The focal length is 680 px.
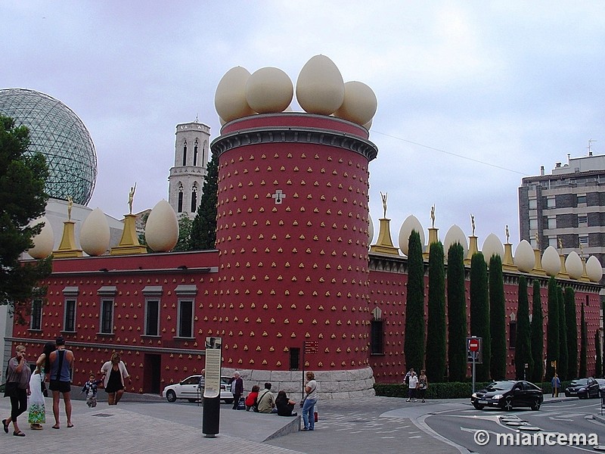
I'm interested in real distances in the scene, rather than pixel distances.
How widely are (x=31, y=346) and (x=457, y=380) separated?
26.1 meters

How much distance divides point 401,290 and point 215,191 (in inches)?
668

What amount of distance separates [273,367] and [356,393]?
419cm

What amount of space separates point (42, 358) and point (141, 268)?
22.9 m

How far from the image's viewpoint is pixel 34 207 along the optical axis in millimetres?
31156

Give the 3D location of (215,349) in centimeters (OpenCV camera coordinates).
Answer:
(-210, 298, 1636)

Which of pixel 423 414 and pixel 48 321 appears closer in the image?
pixel 423 414

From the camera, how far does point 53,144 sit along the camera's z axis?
57.6 metres

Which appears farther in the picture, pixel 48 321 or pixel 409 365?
pixel 48 321

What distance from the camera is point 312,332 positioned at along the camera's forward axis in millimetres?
30062

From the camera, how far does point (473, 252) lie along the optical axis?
46.0 meters

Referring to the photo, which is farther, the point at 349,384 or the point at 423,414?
the point at 349,384

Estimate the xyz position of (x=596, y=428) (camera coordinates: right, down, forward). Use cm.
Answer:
(994, 682, 2286)

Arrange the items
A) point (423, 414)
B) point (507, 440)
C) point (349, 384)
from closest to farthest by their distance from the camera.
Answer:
point (507, 440) < point (423, 414) < point (349, 384)

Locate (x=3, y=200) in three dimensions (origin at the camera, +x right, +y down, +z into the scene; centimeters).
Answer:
(-1327, -116, 2995)

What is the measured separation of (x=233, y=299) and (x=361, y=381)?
7.13m

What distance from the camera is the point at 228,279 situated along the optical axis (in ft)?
105

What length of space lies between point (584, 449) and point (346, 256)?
52.2 ft

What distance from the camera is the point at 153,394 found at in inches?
1395

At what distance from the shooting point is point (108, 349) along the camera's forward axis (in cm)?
3766

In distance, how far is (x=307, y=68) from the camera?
3159 centimetres

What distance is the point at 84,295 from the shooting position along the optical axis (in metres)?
39.7

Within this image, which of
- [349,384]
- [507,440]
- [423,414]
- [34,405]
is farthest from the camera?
[349,384]
